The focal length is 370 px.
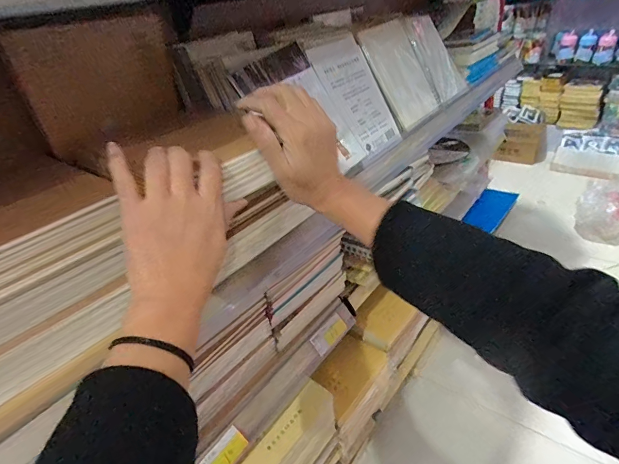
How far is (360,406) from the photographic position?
74.9 cm

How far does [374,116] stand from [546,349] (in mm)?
485

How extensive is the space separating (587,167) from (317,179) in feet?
6.965

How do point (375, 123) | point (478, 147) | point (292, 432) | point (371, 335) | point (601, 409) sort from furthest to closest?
point (478, 147), point (371, 335), point (375, 123), point (292, 432), point (601, 409)

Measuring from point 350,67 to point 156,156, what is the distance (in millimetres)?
454

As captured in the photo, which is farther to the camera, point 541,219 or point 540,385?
point 541,219

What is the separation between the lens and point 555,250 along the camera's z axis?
1.585 metres

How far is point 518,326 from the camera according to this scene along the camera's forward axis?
0.982ft

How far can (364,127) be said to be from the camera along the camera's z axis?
0.635 m

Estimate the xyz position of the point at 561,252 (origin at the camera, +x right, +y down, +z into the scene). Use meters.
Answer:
(1.056, 0.087, 1.542)

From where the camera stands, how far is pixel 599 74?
190.3 centimetres

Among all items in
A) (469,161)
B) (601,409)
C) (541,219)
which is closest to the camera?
(601,409)

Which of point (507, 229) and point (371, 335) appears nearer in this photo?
point (371, 335)

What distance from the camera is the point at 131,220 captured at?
273 millimetres

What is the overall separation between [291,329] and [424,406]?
53.6 cm

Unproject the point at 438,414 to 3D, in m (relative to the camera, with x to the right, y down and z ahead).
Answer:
(0.325, 0.459, 0.924)

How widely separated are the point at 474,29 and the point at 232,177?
106.4cm

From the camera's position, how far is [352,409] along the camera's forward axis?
71.8 centimetres

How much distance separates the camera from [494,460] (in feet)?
2.797

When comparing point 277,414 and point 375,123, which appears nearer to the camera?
point 277,414

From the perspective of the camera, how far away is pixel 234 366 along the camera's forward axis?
541mm

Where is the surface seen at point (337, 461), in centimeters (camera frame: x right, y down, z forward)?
(5.4, 43.9, 70.5)

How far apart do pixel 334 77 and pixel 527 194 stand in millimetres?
1420
